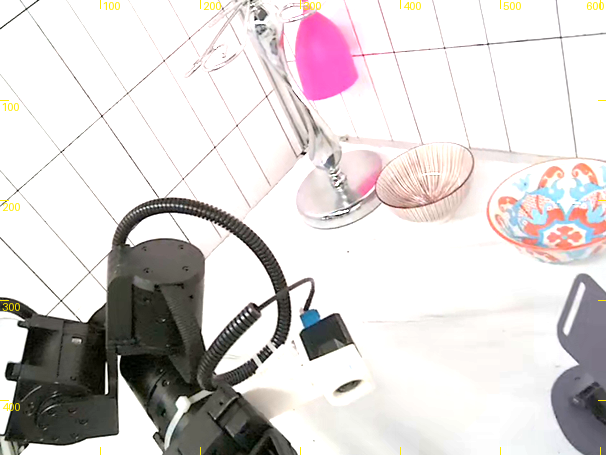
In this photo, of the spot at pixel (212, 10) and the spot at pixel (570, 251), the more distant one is the spot at pixel (212, 10).
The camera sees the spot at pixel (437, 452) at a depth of 441 millimeters.
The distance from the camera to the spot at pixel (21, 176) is 647 millimeters.
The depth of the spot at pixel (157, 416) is 330 millimeters.
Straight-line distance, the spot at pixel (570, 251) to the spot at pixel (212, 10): 640 millimeters.
